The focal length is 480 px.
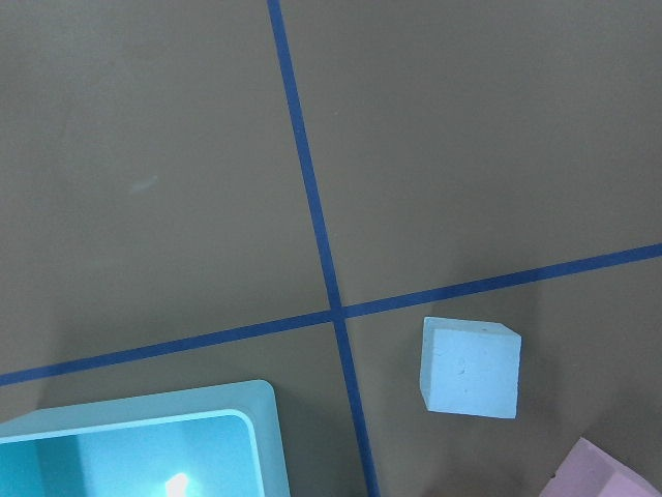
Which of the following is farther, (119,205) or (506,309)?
(119,205)

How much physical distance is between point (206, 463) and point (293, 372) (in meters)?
0.11

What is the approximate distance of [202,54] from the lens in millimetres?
409

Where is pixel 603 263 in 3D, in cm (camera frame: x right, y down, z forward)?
(21.9, 1.0, 38.6)

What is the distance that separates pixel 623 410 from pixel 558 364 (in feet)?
0.21

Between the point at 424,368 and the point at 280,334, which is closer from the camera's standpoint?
the point at 424,368

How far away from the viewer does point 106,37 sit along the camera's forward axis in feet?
1.36

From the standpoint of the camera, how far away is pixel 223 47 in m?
0.41

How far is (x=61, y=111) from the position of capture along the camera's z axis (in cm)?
42.1

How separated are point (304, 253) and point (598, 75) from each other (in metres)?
0.28

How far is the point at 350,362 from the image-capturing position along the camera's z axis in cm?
40.6

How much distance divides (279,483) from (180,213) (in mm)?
234

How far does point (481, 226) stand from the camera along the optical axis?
0.39m

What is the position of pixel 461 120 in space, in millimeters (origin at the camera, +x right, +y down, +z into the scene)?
(107, -106, 392)

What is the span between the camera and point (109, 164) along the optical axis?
16.50 inches

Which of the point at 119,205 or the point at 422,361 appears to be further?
the point at 119,205

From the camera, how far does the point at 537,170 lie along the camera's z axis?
38.8 cm

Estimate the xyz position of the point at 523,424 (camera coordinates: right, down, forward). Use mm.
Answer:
(159, 143, 396)

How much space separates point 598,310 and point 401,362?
164 mm

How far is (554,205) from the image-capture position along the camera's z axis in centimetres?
38.8

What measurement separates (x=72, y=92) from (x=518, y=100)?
1.245ft
